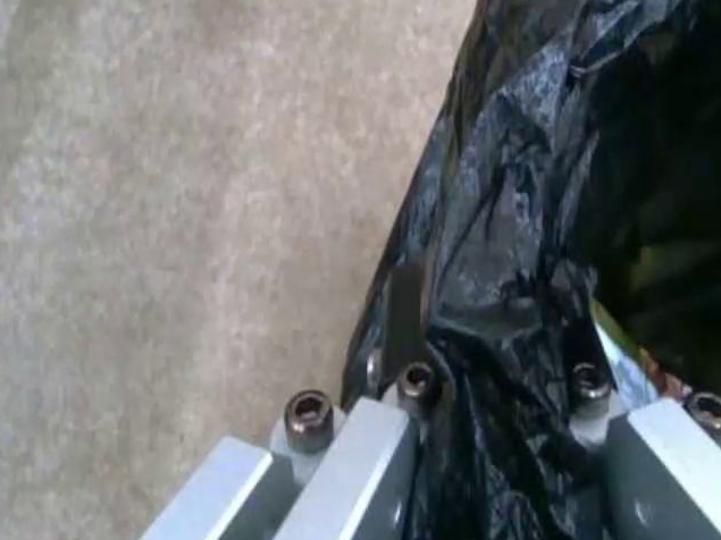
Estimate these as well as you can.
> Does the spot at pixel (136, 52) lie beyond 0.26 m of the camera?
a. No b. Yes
b
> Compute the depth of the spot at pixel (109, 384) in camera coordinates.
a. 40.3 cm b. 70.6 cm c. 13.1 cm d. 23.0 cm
a
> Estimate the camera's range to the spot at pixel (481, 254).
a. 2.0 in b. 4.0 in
b
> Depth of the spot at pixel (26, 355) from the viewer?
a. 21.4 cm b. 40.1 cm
b
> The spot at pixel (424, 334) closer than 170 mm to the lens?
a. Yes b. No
a
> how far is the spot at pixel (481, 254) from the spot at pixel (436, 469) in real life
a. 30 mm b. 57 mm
a
